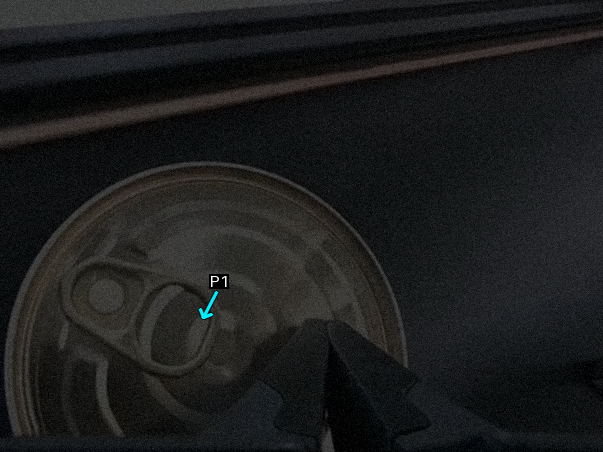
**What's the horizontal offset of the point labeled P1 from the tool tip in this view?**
left 3.0 cm

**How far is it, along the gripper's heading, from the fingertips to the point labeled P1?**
approx. 0.6 cm

